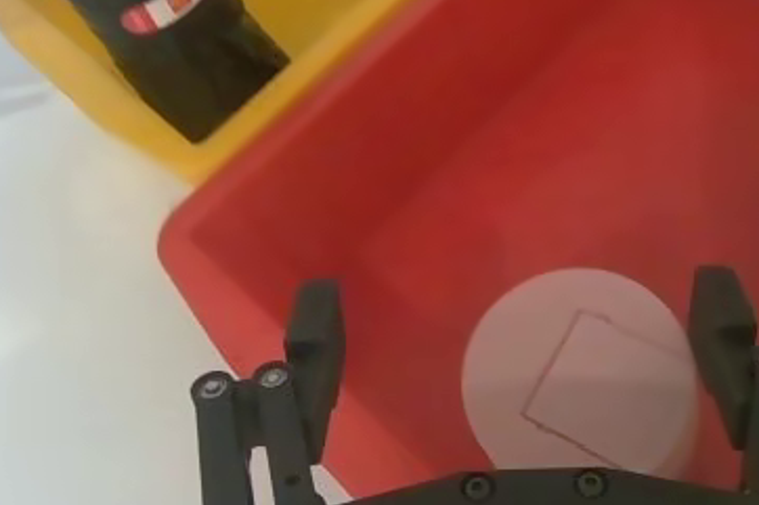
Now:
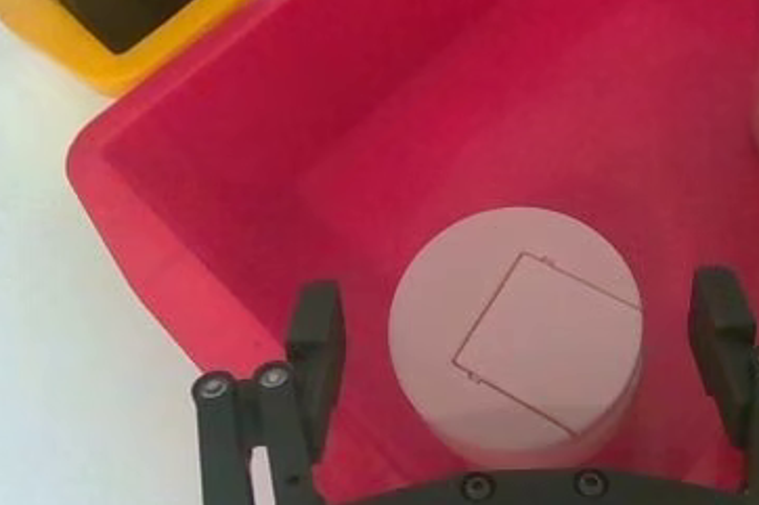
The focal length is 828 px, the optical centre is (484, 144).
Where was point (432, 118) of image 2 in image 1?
[484, 184]
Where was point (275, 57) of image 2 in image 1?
[338, 138]
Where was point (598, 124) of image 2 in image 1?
[641, 182]
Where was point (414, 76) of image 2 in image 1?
[464, 145]
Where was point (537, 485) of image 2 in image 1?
on the gripper
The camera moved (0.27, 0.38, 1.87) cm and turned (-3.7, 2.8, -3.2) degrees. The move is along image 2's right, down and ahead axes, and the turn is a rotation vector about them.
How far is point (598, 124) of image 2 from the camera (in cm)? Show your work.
Match in image 1: (641, 182)
Lens distortion: small
Without the rotation = (641, 182) rotated by (3.7, -2.8, 3.2) degrees = (598, 136)
Parallax in y = 136 − 124 = 12 px
Pixels from centre = 136 − 144 = -8 px
Depth = (focal length × move down − pixels from centre × move ahead) / parallax = (828 × 0.38 − (-8) × 1.87) / 12 = (314.64 − (-14.96)) / 12 = 329.6 / 12 = 27.5 cm
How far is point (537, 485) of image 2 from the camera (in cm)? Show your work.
Match in image 1: it moves with the camera, so can't triangulate
Estimated depth ≈ 11.6 cm
